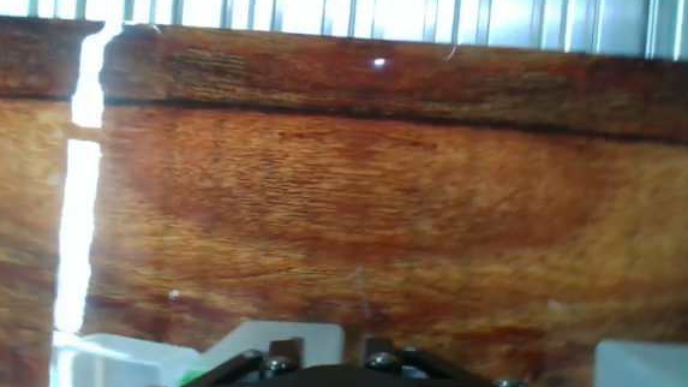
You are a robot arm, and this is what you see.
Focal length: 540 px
* **the surface at x=406, y=29 distance from lens (centimeters):** 41.8
* **range to the surface at x=205, y=88 (centimeters):** 42.7
* **the surface at x=280, y=27 distance from viewpoint (centimeters):** 42.3
* **the surface at x=269, y=155 z distance from camera (centimeters):** 42.4
* **the surface at x=269, y=155 → the surface at x=3, y=239 length (centimeters):** 22.9
